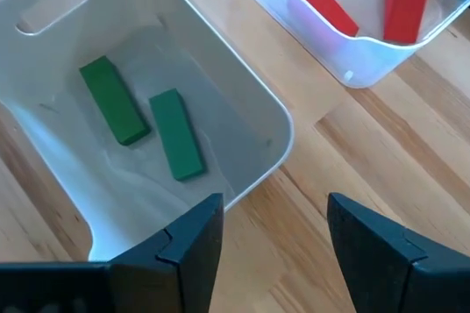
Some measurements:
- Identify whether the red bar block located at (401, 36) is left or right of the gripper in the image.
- right
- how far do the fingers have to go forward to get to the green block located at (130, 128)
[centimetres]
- approximately 13.0 centimetres
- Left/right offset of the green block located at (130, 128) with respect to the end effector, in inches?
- left by 4.4 inches
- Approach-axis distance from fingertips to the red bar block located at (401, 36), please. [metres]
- approximately 0.173 metres
